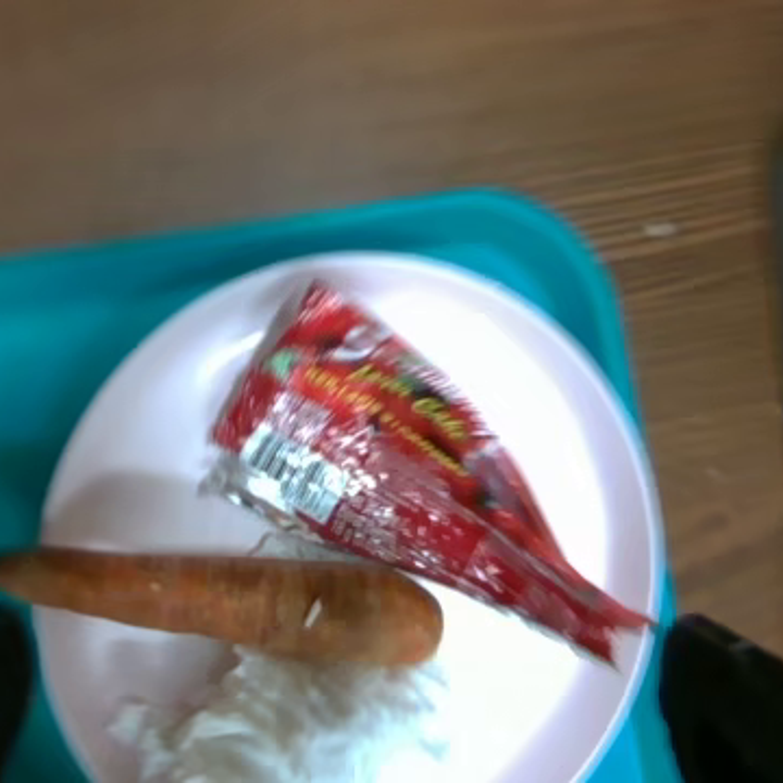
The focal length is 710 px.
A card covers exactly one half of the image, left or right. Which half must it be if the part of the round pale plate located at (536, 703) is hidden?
right
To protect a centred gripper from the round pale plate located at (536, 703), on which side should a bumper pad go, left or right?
right
